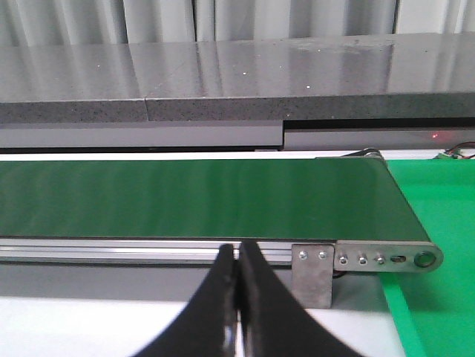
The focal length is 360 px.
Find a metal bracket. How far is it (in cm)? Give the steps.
Pixel: (312, 259)
Edges: (292, 276), (332, 276)
Size in pixels = 332 - 292 = 40 px
True size: about 3.4 cm
Distance from the camera = focal length * true size / size in pixels = 360 * 3.4 / 40 = 30.6 cm
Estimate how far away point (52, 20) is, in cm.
113.8
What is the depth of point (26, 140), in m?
0.660
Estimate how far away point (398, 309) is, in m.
0.278
